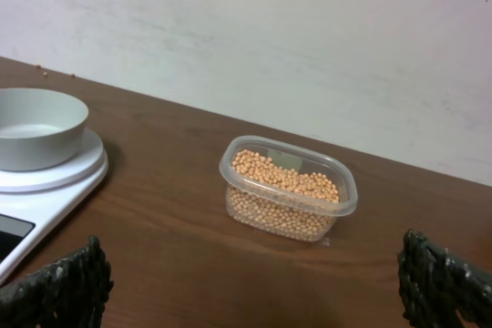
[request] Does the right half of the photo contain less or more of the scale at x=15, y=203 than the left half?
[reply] Less
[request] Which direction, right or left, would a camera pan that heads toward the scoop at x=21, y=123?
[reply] Left
